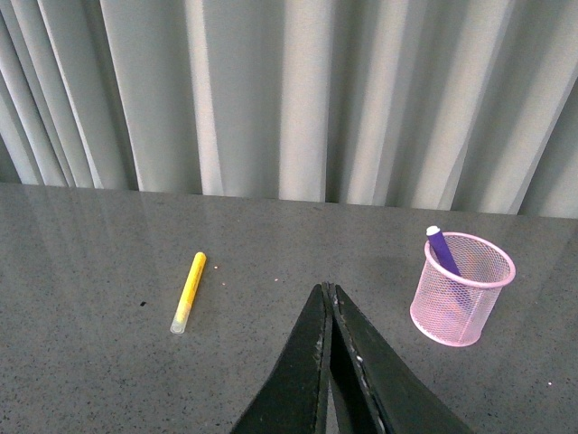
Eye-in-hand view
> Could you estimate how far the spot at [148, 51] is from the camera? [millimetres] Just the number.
550
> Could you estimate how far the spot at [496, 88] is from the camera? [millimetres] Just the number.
578
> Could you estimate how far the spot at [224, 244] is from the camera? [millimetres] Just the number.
547
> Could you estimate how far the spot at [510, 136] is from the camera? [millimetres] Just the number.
601
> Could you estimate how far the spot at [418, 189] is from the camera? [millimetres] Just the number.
671
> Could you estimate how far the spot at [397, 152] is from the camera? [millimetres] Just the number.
640
